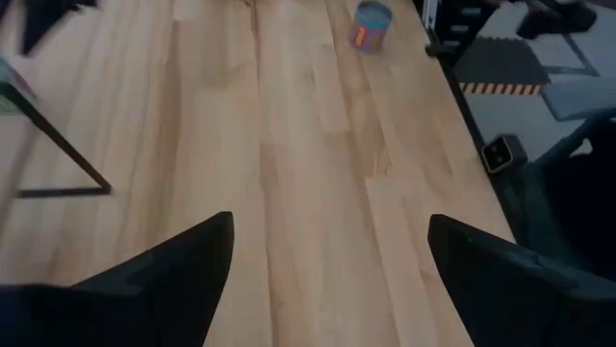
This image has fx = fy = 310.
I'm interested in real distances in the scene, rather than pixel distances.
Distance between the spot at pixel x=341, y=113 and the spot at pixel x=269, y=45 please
17.9 cm
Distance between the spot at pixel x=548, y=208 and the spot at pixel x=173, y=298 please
52.2 cm
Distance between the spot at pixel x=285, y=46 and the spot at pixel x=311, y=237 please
34.0 cm
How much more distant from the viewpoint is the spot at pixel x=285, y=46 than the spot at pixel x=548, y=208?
10.2 cm
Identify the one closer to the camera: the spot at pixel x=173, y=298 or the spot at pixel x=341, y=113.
the spot at pixel x=173, y=298
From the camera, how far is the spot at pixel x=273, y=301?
34.4 cm
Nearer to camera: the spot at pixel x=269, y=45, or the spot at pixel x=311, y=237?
the spot at pixel x=311, y=237
